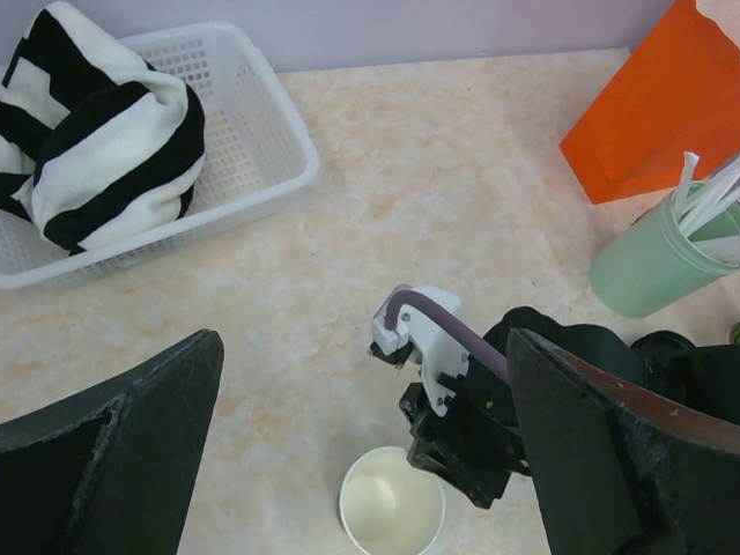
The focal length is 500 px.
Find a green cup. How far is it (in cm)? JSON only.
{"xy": [649, 268], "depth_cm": 57.3}
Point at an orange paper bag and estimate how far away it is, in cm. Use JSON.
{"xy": [690, 98], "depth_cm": 54.2}
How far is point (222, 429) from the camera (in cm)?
51.6
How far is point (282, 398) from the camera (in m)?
0.538
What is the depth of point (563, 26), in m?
0.813
